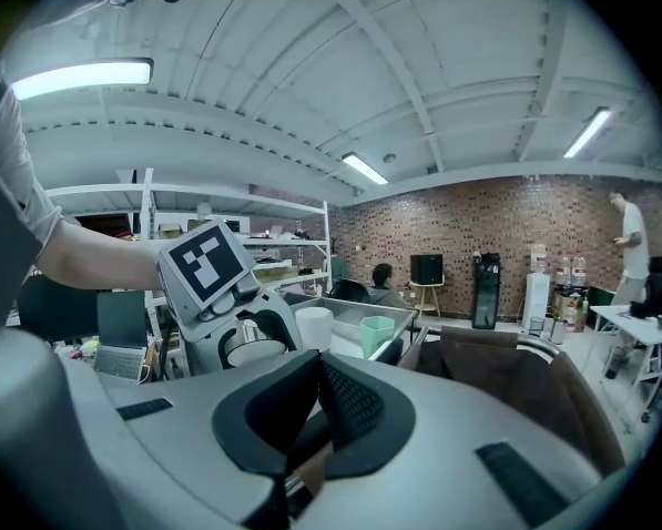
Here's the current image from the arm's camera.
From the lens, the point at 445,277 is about 2.76 m away.
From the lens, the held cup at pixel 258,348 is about 0.19 m away.
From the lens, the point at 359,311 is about 0.50 m away.
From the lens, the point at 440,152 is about 2.21 m away.
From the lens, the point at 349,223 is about 3.98 m away.
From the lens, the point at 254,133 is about 1.51 m away.
